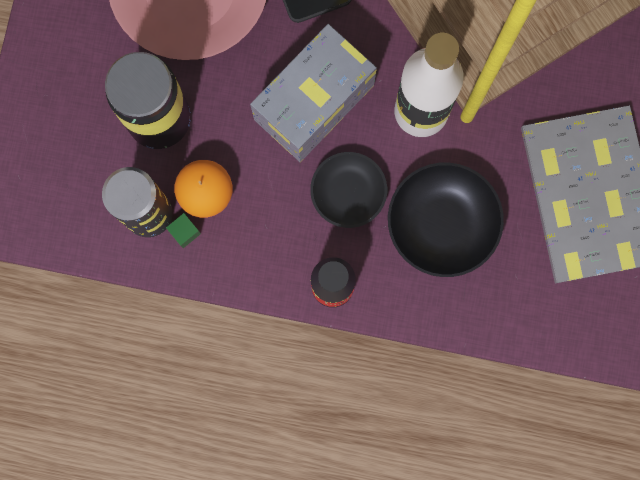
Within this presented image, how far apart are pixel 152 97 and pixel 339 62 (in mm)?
205

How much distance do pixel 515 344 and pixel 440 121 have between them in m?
0.252

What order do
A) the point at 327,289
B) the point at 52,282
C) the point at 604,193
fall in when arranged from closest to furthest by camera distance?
the point at 327,289, the point at 604,193, the point at 52,282

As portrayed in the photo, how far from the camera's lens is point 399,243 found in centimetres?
123.7

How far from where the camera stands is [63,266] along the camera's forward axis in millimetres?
1258

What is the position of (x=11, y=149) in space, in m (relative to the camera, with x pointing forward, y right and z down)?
(1.276, -0.339, -0.100)

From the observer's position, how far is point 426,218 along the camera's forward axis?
1259 millimetres

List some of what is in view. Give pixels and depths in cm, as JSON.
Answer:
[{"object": "jar", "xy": [147, 100], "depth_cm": 113.3}, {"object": "cube", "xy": [183, 230], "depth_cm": 123.8}]

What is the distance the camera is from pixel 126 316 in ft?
6.850

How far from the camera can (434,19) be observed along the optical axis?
128.0 centimetres

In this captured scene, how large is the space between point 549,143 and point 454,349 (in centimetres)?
24.7

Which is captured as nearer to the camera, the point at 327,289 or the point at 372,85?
the point at 327,289

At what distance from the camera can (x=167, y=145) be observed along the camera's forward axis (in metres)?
1.260

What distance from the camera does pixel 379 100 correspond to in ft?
4.203

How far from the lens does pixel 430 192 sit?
4.138ft

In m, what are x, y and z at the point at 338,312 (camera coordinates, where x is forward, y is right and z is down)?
(1.250, 0.020, 0.078)

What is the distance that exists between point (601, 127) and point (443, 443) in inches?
36.66

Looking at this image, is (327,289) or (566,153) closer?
(327,289)
